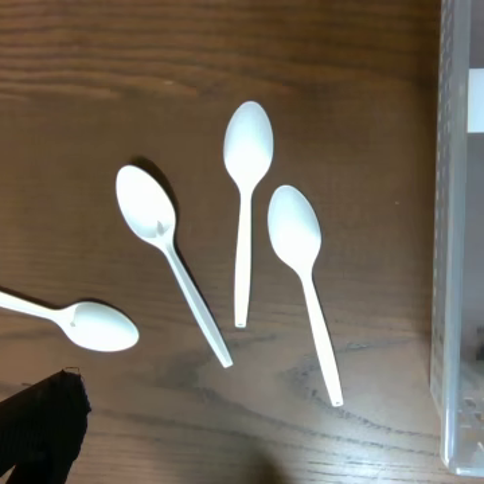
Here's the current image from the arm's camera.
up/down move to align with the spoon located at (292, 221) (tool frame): Down: 5.6 cm
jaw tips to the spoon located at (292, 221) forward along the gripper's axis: 22.7 cm
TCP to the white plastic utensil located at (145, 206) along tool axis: 23.3 cm
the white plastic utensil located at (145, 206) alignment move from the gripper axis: Left: 10.4 cm, then down: 4.7 cm
